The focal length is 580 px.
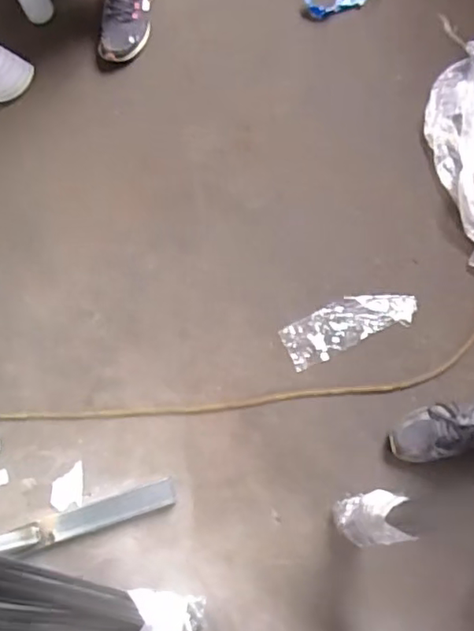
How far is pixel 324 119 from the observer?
1.357m

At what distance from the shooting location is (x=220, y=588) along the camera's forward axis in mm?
1021

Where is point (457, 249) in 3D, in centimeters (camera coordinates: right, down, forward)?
(45.0, -13.2, 121.2)

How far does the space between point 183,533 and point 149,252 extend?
571 millimetres

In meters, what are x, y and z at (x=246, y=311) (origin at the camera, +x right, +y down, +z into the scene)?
(0.019, -0.004, 1.186)

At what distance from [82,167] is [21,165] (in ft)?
0.439

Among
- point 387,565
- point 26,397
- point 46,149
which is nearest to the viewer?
point 387,565

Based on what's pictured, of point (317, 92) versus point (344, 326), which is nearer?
point (344, 326)

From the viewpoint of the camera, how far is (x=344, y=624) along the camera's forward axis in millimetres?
994

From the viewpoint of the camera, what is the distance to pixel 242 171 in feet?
4.107

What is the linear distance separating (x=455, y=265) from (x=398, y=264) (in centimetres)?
11.5

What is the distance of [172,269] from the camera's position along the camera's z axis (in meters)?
1.203

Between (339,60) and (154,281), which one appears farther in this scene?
(339,60)

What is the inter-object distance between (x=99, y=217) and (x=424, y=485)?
0.845m

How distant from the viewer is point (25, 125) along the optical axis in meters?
1.330

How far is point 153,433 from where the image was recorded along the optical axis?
3.606 ft

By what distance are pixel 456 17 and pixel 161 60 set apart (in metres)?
0.717

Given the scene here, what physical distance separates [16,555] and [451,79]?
1303mm

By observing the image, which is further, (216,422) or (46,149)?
(46,149)

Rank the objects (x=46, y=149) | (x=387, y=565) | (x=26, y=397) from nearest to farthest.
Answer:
(x=387, y=565), (x=26, y=397), (x=46, y=149)

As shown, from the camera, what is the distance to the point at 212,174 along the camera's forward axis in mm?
1298

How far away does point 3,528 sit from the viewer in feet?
3.457

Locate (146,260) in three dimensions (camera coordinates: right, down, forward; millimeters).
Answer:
(-192, -111, 1214)
